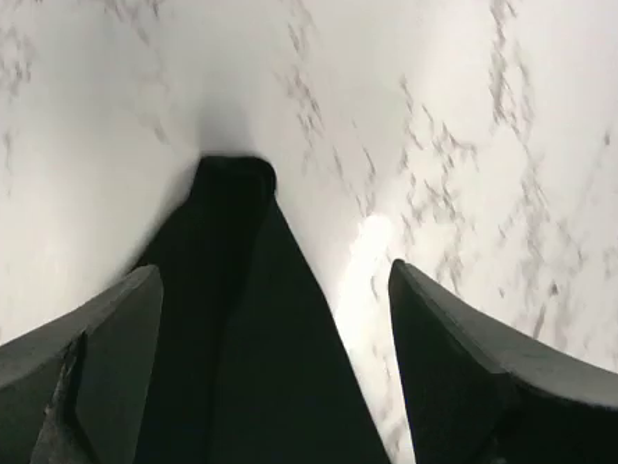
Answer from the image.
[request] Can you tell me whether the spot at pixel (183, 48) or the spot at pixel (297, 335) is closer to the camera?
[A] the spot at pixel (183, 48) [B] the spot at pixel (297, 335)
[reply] A
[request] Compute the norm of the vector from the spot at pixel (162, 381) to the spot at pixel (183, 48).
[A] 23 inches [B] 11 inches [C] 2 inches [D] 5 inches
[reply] D
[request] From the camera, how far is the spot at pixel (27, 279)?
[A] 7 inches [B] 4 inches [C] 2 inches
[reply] A
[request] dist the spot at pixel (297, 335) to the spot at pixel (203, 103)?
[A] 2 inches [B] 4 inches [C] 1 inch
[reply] B
